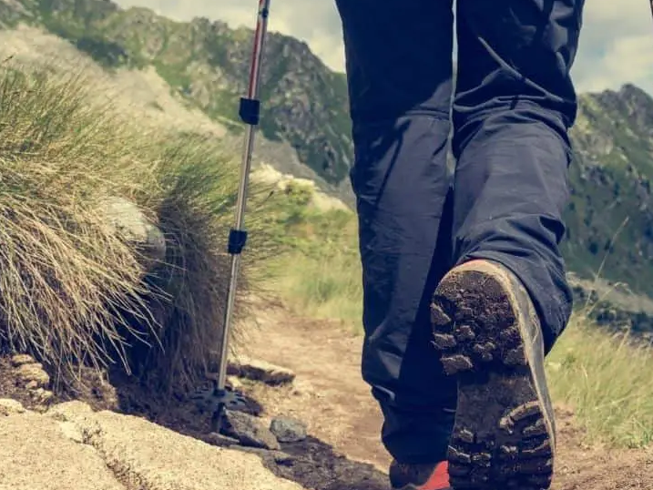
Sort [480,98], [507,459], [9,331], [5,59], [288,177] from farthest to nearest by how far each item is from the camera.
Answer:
[288,177]
[5,59]
[9,331]
[480,98]
[507,459]

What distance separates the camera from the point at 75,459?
2487 millimetres

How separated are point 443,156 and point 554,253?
494 mm

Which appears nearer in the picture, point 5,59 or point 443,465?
point 443,465

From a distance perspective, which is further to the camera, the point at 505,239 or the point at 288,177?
the point at 288,177

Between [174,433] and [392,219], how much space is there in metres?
1.05

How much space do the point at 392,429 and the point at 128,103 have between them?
282cm

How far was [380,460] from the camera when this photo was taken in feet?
11.9

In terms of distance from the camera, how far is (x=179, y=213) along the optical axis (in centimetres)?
388

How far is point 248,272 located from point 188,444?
158 cm

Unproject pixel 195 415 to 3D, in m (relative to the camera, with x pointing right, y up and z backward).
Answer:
(-0.57, -0.74, -3.76)

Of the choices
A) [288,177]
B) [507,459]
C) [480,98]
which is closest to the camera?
[507,459]

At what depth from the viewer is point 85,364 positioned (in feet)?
11.3

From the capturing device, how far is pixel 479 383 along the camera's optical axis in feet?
6.61

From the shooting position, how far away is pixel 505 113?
239 centimetres

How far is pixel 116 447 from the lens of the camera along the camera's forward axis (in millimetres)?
2622

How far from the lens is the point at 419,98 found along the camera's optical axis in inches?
98.5

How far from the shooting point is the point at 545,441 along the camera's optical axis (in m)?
2.00

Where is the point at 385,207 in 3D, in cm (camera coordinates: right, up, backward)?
(17, 11, -251)

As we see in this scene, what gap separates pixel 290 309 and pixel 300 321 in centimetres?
31

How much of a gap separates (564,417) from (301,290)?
309cm

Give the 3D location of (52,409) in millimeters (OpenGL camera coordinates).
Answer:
(-910, -547, -2907)

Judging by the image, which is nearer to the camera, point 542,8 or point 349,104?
point 542,8
